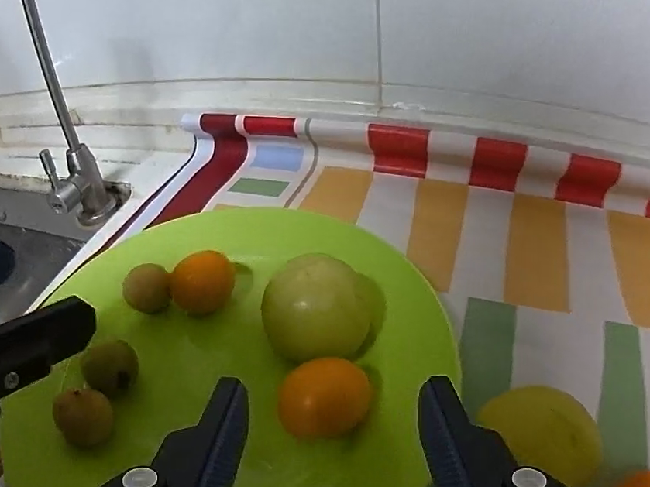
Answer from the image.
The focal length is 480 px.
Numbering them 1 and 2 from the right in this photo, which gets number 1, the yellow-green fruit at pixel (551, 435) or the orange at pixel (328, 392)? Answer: The yellow-green fruit
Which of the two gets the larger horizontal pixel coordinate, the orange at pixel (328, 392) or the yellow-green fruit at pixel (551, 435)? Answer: The yellow-green fruit
